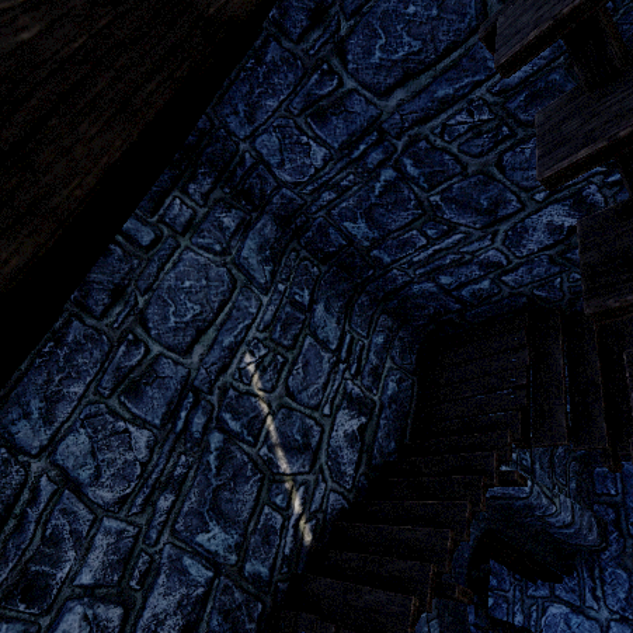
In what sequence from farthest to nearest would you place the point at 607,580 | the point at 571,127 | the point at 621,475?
the point at 621,475 > the point at 607,580 > the point at 571,127

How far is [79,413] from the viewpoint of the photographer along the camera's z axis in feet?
12.8

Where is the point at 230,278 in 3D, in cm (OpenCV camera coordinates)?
(-108, -47, 544)

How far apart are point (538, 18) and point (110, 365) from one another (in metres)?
4.13

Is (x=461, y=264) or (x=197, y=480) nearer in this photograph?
(x=197, y=480)

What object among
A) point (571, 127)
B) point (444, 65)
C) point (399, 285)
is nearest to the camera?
point (571, 127)

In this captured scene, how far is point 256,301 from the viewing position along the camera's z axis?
5575 millimetres

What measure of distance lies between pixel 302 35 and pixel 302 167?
150cm

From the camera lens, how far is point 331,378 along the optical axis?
5972 mm

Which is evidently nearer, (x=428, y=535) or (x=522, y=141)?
(x=428, y=535)

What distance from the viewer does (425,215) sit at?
558cm

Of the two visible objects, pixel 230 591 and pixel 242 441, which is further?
pixel 242 441

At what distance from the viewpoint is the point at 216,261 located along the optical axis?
538 centimetres

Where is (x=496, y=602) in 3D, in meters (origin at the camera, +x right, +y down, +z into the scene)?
(3.41, 5.53, 9.29)

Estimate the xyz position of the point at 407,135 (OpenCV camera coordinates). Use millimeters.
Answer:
(936, -1918, 4798)

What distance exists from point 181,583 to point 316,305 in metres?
3.58

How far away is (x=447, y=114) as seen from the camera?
4527 mm

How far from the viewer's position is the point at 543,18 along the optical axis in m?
1.28

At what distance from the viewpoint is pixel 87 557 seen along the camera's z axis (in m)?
3.63

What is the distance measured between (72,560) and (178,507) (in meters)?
0.98

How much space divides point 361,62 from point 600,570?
9.04m

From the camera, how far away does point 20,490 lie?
3464 millimetres

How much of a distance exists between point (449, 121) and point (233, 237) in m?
2.79
